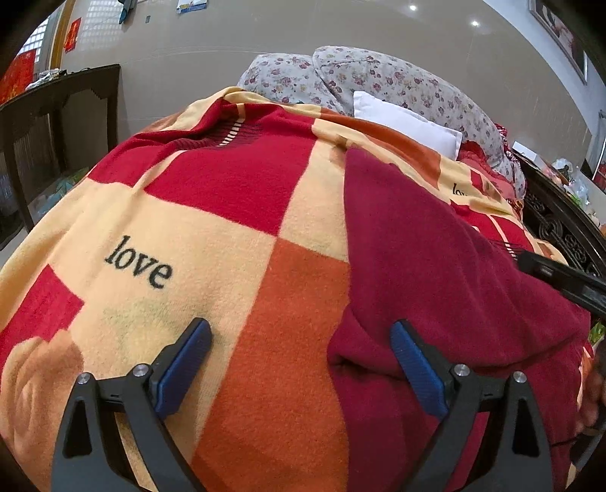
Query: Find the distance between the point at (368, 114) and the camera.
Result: 60.1 centimeters
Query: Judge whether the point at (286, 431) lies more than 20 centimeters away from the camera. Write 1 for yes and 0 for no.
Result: 0
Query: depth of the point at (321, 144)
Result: 25.5 centimeters
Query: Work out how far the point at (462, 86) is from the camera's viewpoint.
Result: 73.8 centimeters
